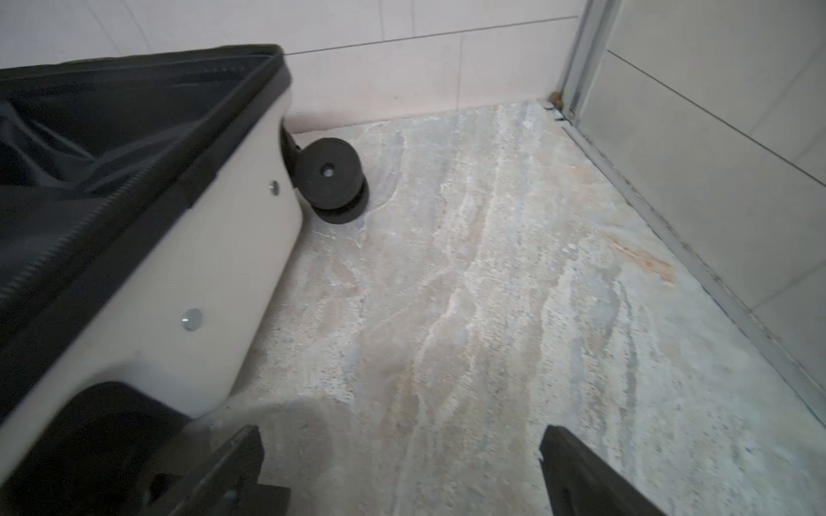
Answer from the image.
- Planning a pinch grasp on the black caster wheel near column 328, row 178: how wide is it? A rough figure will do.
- Roughly 2 inches.
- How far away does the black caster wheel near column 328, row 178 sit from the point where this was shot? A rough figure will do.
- I'd say 9 inches.
